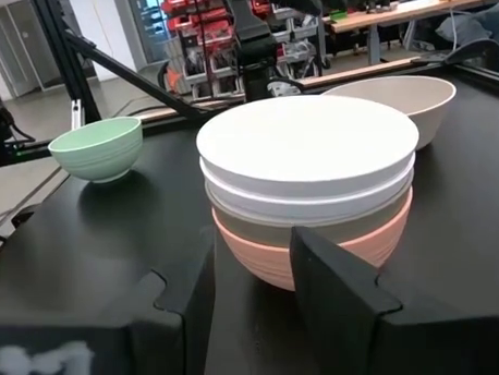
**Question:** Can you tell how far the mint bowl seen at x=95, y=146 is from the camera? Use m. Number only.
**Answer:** 0.505

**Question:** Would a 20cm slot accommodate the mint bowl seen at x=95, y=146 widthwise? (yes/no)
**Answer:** Yes

